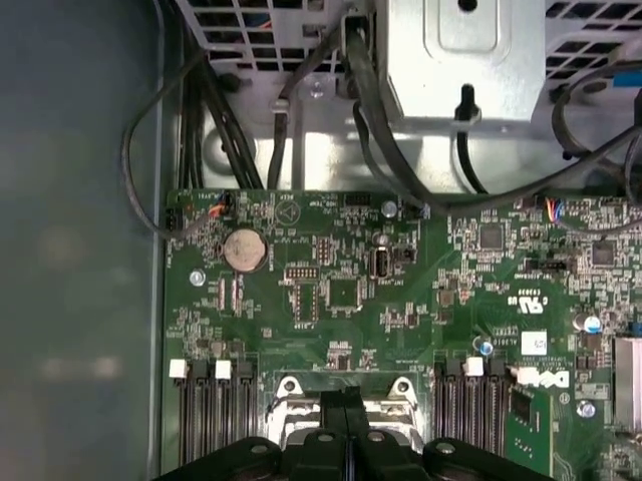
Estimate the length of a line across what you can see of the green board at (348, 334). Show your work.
Actual size ≈ 22.5 cm
Opposite edges: (163, 330), (612, 340)
Apparent size = sqrt((612 - 163)^2 + (340 - 330)^2) = 449 px
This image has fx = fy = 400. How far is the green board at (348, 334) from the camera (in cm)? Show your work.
Depth = focal length * actual size / apparent size = 400 * 22.5 / 449 = 20.0 cm
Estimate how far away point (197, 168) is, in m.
0.21
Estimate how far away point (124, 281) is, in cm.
16.0
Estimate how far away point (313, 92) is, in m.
0.21
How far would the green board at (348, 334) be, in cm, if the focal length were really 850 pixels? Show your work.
Depth = focal length * actual size / apparent size = 850 * 22.5 / 449 = 42.6 cm
